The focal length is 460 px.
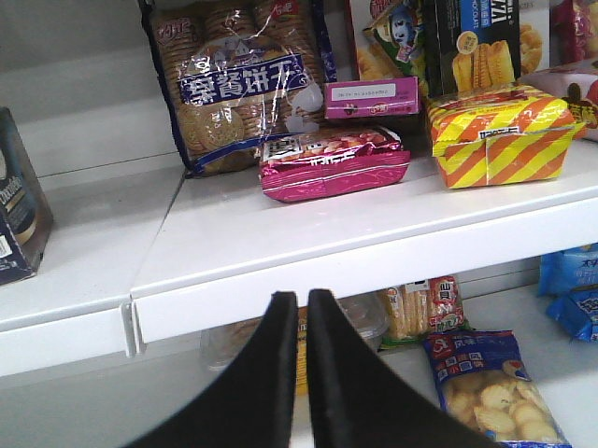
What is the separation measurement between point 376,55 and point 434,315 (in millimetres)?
350

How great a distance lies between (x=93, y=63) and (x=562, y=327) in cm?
69.1

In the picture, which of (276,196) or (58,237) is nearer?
(276,196)

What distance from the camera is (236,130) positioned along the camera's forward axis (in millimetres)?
507

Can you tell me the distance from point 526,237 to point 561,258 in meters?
0.408

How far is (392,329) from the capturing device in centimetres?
63.4

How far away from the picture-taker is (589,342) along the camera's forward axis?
585 mm

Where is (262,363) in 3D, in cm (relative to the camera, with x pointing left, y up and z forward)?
(0.6, -2.7, 8.2)

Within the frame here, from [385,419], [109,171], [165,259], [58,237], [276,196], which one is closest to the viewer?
[385,419]

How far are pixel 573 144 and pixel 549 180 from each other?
0.087 meters

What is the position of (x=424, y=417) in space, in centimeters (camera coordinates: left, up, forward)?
(-1.8, -2.9, 6.5)

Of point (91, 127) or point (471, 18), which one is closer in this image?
point (471, 18)

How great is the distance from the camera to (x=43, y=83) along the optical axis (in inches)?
22.46

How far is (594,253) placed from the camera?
24.69 inches

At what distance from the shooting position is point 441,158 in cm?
32.4

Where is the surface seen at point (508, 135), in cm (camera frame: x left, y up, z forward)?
(-13.9, 4.9, 30.4)

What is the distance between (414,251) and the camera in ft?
0.957

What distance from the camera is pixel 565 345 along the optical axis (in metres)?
0.588

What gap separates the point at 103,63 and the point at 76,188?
0.525ft

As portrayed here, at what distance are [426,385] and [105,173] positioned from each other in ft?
1.614

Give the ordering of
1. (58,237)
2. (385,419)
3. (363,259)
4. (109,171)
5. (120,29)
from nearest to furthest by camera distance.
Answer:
(385,419) < (363,259) < (58,237) < (120,29) < (109,171)

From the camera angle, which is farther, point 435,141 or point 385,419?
point 435,141

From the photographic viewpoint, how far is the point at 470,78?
471mm
